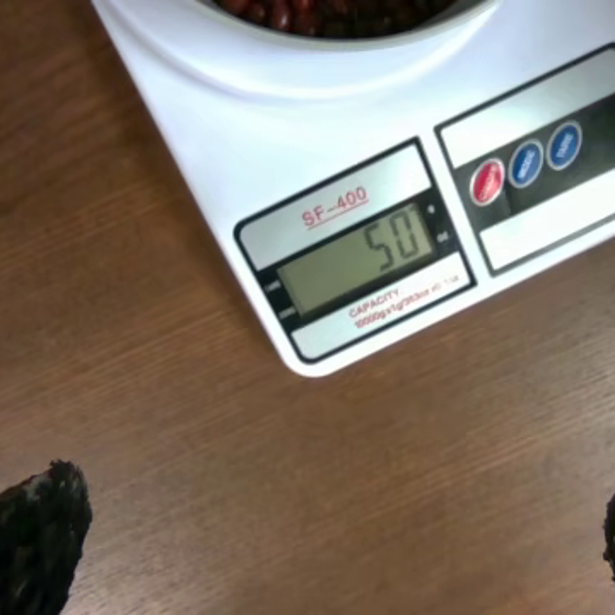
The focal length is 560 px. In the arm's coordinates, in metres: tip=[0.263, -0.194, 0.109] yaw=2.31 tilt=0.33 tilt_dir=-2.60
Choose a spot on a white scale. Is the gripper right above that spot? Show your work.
White scale: pixel (415, 163)
Going straight down, the gripper lands at: (336, 365)
Error right in the image ≈ 0.025 m
Error up in the image ≈ 0.069 m
Image right, in the arm's axes = (cos(yaw), sin(yaw)) = (cos(2.31), sin(2.31)) = (-0.674, 0.739)
Image up, in the arm's axes = (-sin(yaw), cos(yaw)) = (-0.739, -0.674)
Move = error right × image right + error up × image up = 0.025 × (-0.674, 0.739) + 0.069 × (-0.739, -0.674) = (-0.068, -0.028) m
Target = tip + move = (0.263, -0.194) + (-0.068, -0.028) = (0.195, -0.222) m
Distance to move = √((-0.068)² + (-0.028)²) = 0.074 m
Lined up (within 0.02 m)? 0.074 ≥ 0.02, so no
